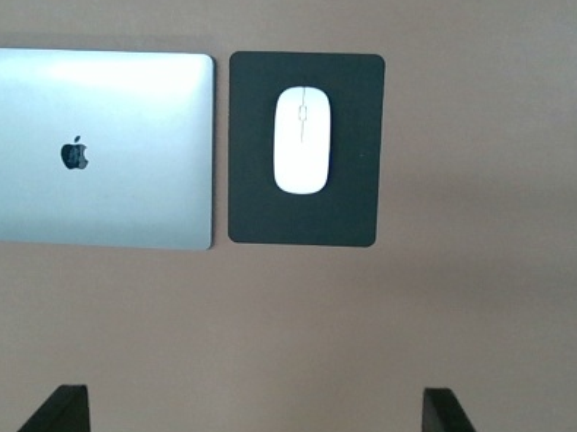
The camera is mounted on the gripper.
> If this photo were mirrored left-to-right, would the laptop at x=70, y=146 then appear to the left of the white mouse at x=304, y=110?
no
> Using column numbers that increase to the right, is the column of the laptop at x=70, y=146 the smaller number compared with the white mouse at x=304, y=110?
yes
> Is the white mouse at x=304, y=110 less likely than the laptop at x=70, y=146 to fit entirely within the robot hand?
no
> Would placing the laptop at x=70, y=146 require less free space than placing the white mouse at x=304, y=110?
no
